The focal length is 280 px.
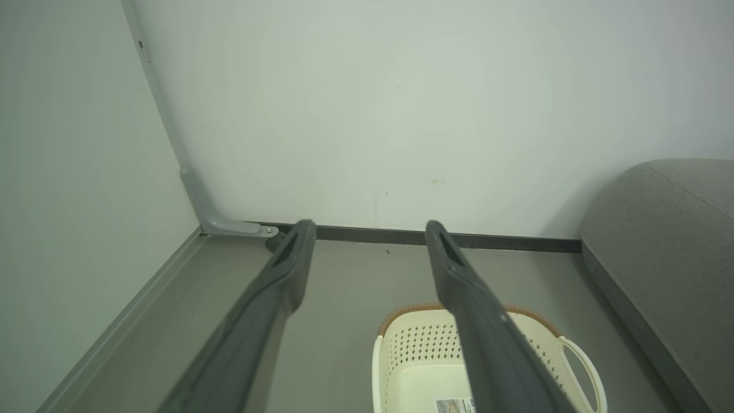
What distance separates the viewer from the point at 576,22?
480mm

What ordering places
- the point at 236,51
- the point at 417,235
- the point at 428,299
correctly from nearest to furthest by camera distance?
the point at 236,51 → the point at 428,299 → the point at 417,235

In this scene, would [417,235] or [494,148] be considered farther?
[417,235]

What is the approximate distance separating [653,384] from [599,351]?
10.3cm

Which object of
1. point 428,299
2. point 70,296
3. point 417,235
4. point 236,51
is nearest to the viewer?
point 70,296

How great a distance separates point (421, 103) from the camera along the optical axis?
588mm

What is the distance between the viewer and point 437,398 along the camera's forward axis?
1.651 ft

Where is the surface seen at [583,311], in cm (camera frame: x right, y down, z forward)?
(51.3, 22.0, 64.8)

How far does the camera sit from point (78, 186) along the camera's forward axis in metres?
0.433

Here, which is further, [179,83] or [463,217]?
[463,217]

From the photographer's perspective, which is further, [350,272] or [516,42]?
[350,272]

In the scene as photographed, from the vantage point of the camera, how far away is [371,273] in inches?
28.59

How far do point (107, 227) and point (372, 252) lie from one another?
0.582 metres

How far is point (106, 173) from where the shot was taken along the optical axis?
18.86 inches

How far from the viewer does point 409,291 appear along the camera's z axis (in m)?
0.687

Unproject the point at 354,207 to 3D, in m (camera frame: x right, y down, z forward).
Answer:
(-0.039, -0.031, 0.757)

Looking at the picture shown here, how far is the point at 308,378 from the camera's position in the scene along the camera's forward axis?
0.517 meters

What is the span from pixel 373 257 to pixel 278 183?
321mm

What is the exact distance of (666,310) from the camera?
460 millimetres

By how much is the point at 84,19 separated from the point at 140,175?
276 millimetres

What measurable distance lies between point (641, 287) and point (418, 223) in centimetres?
48.4

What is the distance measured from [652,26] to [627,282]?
49.0cm

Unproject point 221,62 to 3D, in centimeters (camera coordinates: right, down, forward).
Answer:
(-30.6, -32.6, 55.9)
